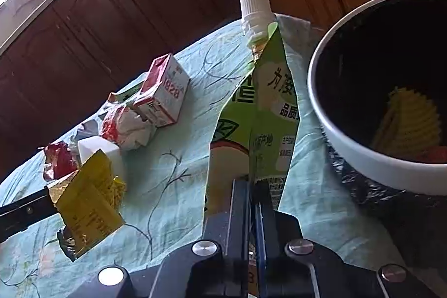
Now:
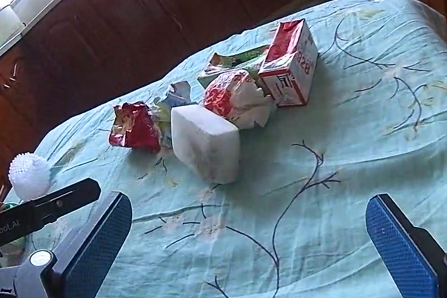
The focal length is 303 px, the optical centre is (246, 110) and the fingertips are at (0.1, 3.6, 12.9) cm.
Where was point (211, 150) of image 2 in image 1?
[103, 167]
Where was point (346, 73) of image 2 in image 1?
[206, 91]
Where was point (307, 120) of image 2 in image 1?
[176, 134]
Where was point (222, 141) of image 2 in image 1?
[109, 159]
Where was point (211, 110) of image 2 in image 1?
[106, 138]
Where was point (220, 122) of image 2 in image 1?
[108, 146]
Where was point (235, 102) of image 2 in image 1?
[119, 129]
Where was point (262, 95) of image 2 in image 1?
[141, 120]
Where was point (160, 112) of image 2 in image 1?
[74, 147]
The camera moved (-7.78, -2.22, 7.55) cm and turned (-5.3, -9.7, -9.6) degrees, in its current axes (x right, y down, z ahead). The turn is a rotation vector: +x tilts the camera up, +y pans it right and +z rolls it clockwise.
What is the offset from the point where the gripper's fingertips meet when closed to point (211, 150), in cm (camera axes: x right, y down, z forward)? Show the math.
Same point in image 1: (103, 167)
Lens distortion: too large to triangulate
Depth ≈ 23.6 cm
Right of the camera = (x − centre x) × depth / focal length = (211 − 246) × 23.6 / 303 = -2.7 cm
Down from the camera = (y − centre y) × depth / focal length = (150 − 110) × 23.6 / 303 = 3.1 cm
From the fingertips = (right, down, depth) − fingertips = (-2.7, 3.1, 23.6) − (0.1, 3.6, 12.9) = (-2.8, -0.5, 10.7) cm
Would closing now pinch that exact spot? no
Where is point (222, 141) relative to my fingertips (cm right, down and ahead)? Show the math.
Same point in image 1: (109, 159)
Lens distortion: too large to triangulate
Depth ≈ 23.6 cm
Right of the camera = (x − centre x) × depth / focal length = (222 − 246) × 23.6 / 303 = -1.9 cm
Down from the camera = (y − centre y) × depth / focal length = (141 − 110) × 23.6 / 303 = 2.4 cm
From the fingertips = (right, down, depth) − fingertips = (-1.9, 2.4, 23.6) − (0.1, 3.6, 12.9) = (-2.0, -1.2, 10.7) cm
Would closing now pinch that exact spot? no
